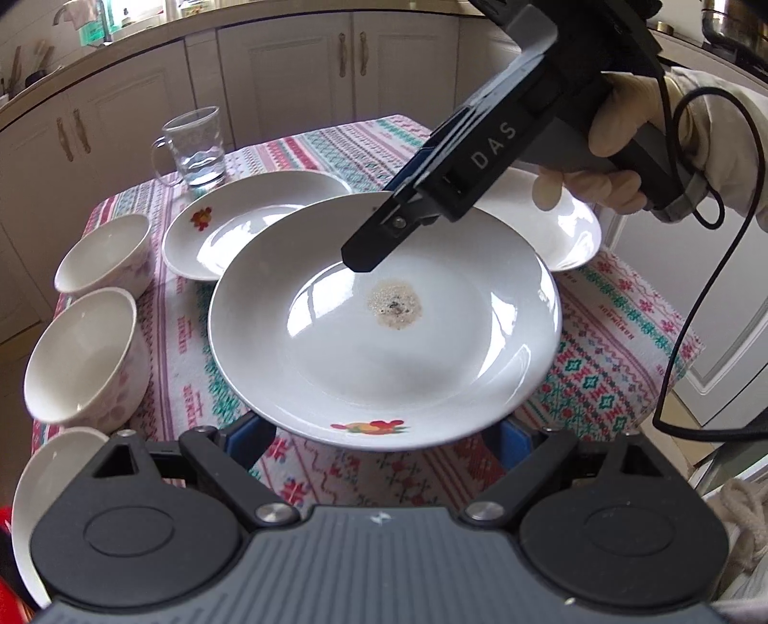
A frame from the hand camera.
In the wrist camera image, does the white bowl at pixel (86, 376) need to be moved right or left to be at the brown stain?
right
In the picture, would the plate at pixel (417, 352) be moved right or left to get to the white bowl at pixel (86, 376)?
left
Do you think the brown stain is too wide for the gripper fingers if they open to 6 cm? Return a boolean.
False
